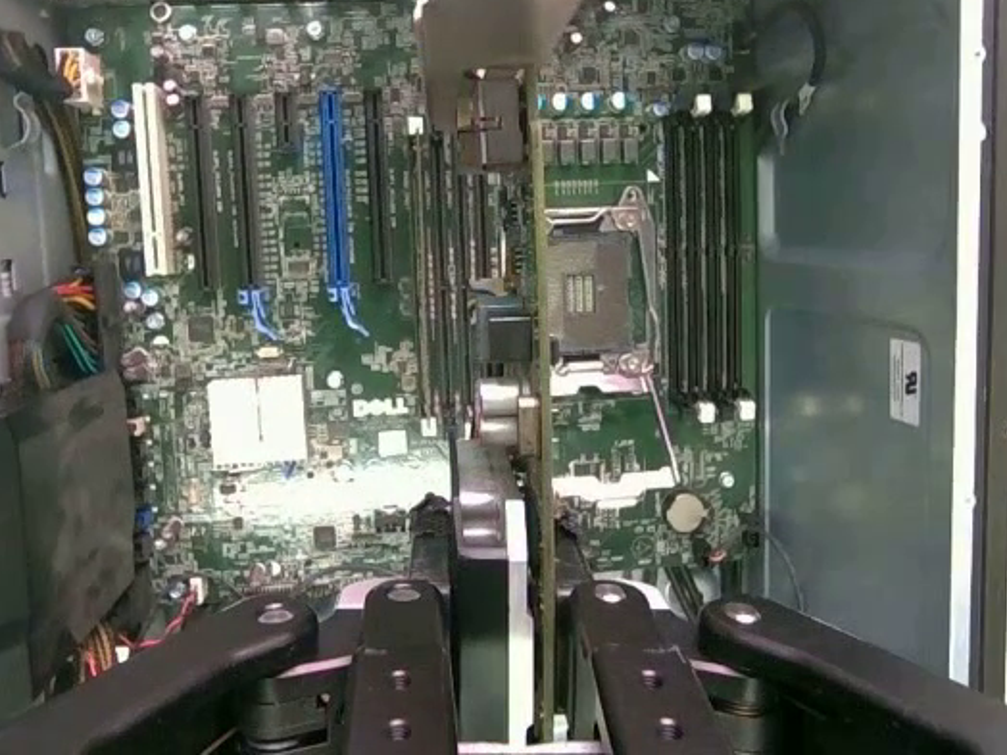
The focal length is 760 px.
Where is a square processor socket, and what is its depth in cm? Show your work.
Location: (587, 264)
Endpoints: (589, 233), (589, 354)
Span in the image = 354 - 233 = 121 px
Real span ≈ 5.9 cm
Distance = focal length × real span / span in the image = 760 × 5.9 / 121 = 37.1 cm
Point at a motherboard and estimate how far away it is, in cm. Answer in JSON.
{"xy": [268, 170], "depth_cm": 35.4}
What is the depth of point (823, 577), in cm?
32.8
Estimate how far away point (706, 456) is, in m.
0.38
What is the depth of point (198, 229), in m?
0.35
